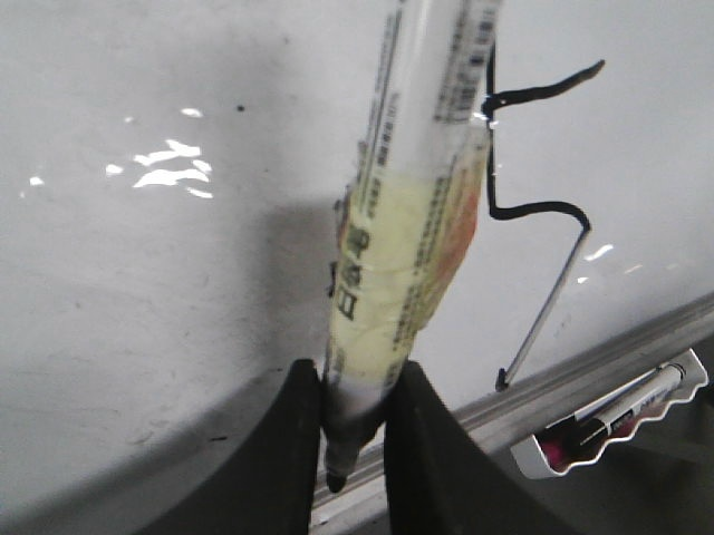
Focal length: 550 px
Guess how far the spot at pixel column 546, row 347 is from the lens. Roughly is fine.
Its depth is about 18 centimeters.
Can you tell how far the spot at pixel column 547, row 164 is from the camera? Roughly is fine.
Somewhere near 16 centimeters.
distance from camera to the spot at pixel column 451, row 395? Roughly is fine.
I'd estimate 16 centimeters.
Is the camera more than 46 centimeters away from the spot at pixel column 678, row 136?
No
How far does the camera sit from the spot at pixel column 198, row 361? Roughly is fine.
Maybe 11 centimeters.
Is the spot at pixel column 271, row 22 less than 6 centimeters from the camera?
No
